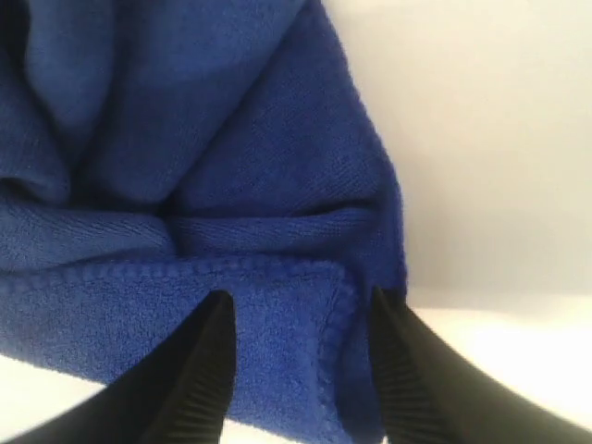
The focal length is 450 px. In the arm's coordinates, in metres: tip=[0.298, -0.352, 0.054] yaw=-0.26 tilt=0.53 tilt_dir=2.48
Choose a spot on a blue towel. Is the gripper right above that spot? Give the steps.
Blue towel: at (191, 150)
Where the gripper would land: (326, 302)
Gap right in the picture: about -0.045 m
Gap up in the picture: about 0.044 m
Picture right, in the arm's axes = (cos(yaw), sin(yaw)) = (cos(-0.26), sin(-0.26)) = (0.966, -0.257)
Picture up, in the arm's axes = (-sin(yaw), cos(yaw)) = (0.257, 0.966)
Move = gap right * picture right + gap up * picture up = -0.045 * (0.966, -0.257) + 0.044 * (0.257, 0.966) = (-0.032, 0.054) m
Goal = tip + move = (0.298, -0.352) + (-0.032, 0.054) = (0.266, -0.298) m
Length of the move = sqrt((-0.032)^2 + 0.054^2) = 0.063 m
Lined up (within 0.02 m)? 0.063 >= 0.02, so no
